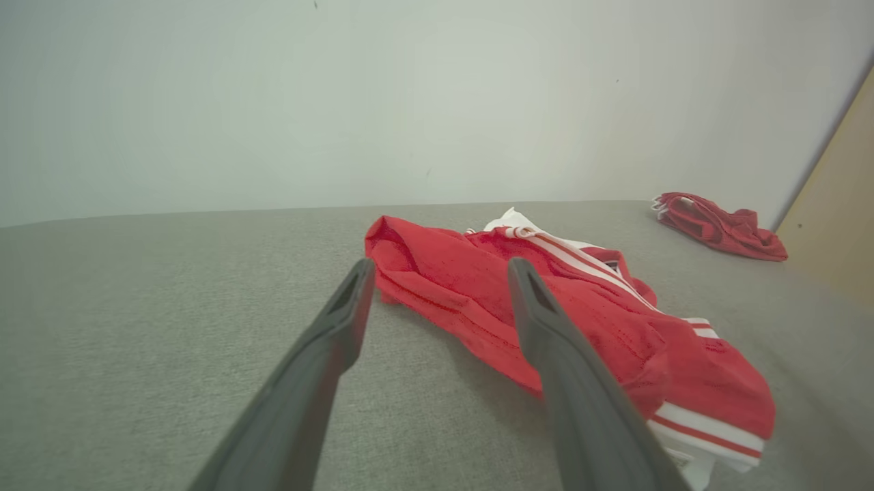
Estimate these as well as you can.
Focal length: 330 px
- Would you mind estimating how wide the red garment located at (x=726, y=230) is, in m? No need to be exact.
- Best guess: 0.05 m.
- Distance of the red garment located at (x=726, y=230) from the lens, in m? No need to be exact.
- 0.42 m.
